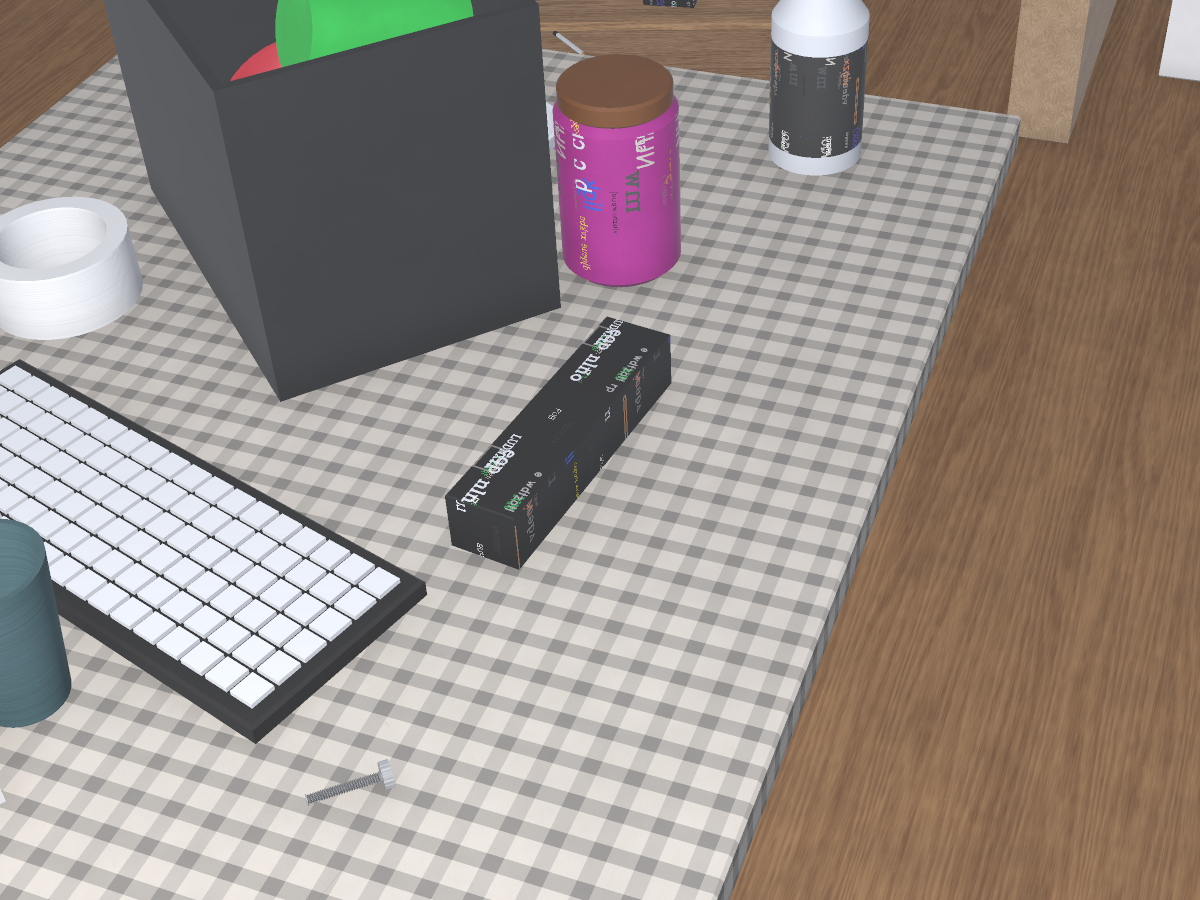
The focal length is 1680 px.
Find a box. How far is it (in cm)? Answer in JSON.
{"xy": [558, 443], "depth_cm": 96.3}
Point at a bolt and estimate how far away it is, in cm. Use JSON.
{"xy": [361, 782], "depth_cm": 82.2}
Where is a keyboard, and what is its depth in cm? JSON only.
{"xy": [187, 559], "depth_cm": 93.7}
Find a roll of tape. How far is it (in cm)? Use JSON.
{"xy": [70, 286], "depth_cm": 111.0}
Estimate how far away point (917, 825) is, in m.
1.775
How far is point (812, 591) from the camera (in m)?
0.919
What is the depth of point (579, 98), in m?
1.070
